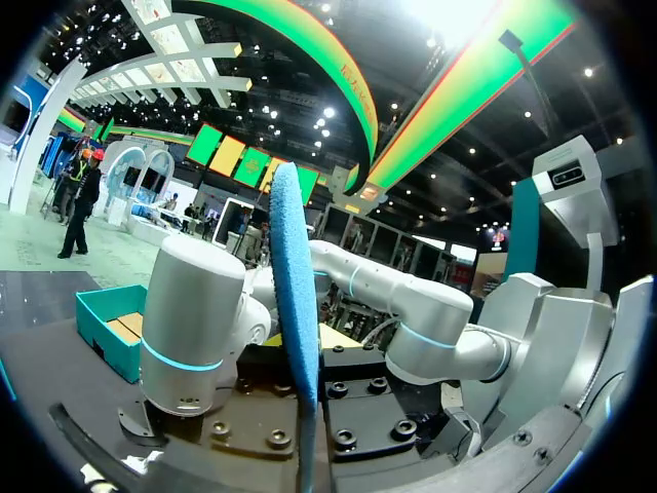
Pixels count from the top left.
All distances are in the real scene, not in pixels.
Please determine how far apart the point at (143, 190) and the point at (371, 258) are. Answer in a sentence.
They're about 5.61 m apart.

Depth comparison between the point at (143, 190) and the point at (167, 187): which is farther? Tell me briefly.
Probably the point at (167, 187).

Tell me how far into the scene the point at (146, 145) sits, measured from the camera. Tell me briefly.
Somewhere near 4.24 m.

